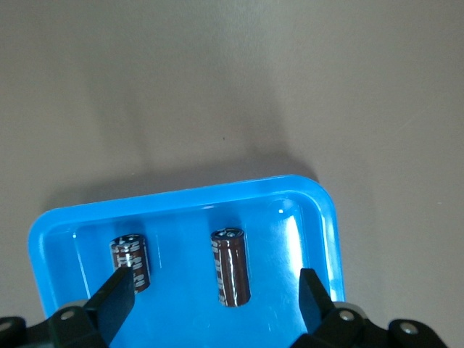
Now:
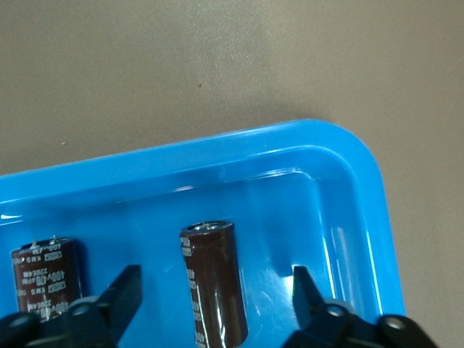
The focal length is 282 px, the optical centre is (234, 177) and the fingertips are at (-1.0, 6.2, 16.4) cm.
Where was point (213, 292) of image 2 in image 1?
[230, 274]
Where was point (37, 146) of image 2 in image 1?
[116, 174]
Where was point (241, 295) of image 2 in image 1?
[247, 274]
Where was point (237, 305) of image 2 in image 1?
[245, 281]
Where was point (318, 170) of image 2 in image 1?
[299, 200]
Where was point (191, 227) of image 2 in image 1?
[217, 232]
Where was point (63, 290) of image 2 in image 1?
[141, 267]
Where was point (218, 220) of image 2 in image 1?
[234, 227]
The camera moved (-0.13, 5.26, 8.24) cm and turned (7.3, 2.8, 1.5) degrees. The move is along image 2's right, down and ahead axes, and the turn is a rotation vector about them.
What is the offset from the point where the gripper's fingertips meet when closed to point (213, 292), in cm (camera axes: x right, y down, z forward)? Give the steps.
Match in image 1: (230, 274)
Lens distortion: small
With the camera's turn undone = (230, 274) rotated by (-7.3, -2.8, -1.5) degrees = (219, 317)
Disparity in y = 317 − 292 = 25 px
Pixels from centre = 317 − 177 = 140 px
Depth = (focal length × move down − pixels from centre × move ahead) ÷ disparity = (282 × 5.26 − 140 × 8.24) ÷ 25 = (1483.32 − 1153.6) ÷ 25 = 329.72 ÷ 25 = 13.2 cm
Right of the camera = (x − centre x) × depth ÷ focal length = (213 − 234) × 13.2 ÷ 282 = -1.0 cm
Down from the camera = (y − centre y) × depth ÷ focal length = (292 − 177) × 13.2 ÷ 282 = 5.4 cm
From the fingertips = (right, down, depth) − fingertips = (-1.0, 5.4, 13.2) − (-1.0, 6.2, 16.4) = (0.0, -0.8, -3.2) cm
If I closed now, would that point be between the fingertips? maybe
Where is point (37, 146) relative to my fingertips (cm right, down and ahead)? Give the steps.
Match in image 1: (116, 174)
Lens distortion: small
With the camera's turn undone = (116, 174) rotated by (-7.3, -2.8, -1.5) degrees = (99, 214)
Disparity in y = 214 − 146 = 68 px
Pixels from centre = 214 − 177 = 37 px
Depth = (focal length × move down − pixels from centre × move ahead) ÷ disparity = (282 × 5.26 − 37 × 8.24) ÷ 68 = (1483.32 − 304.88) ÷ 68 = 1178.44 ÷ 68 = 17.3 cm
Right of the camera = (x − centre x) × depth ÷ focal length = (37 − 234) × 17.3 ÷ 282 = -12.1 cm
Down from the camera = (y − centre y) × depth ÷ focal length = (146 − 177) × 17.3 ÷ 282 = -1.9 cm
From the fingertips = (right, down, depth) − fingertips = (-12.1, -1.9, 17.3) − (-1.0, 6.2, 16.4) = (-11.1, -8.1, 0.9) cm
If I closed now, would that point be between the fingertips? no
